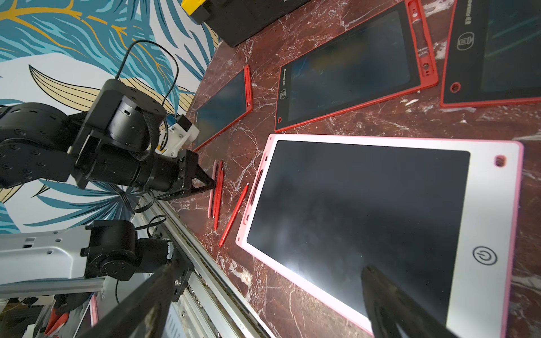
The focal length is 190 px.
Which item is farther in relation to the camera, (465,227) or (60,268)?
(60,268)

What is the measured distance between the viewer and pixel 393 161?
212 millimetres

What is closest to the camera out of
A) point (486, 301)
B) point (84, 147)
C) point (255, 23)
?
point (486, 301)

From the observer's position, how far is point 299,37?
38.9cm

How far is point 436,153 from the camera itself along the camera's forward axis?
19.0cm

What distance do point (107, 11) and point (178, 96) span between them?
0.827ft

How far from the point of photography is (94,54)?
1.638 ft

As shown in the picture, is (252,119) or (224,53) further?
(224,53)

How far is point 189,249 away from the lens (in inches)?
15.49

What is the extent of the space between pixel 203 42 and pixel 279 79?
0.47 meters

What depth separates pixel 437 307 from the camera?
0.519ft

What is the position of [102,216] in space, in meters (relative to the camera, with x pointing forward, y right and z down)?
(0.587, -0.505, 0.146)

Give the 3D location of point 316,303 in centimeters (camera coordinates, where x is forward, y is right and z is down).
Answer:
(21.8, 5.8, 14.7)

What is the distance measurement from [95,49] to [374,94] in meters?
0.67

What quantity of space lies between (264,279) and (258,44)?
48.6 centimetres

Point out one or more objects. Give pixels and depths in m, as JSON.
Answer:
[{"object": "pink stylus", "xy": [210, 208], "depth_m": 0.393}]

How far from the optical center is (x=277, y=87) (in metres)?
0.38

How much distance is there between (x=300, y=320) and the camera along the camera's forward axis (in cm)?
22.3
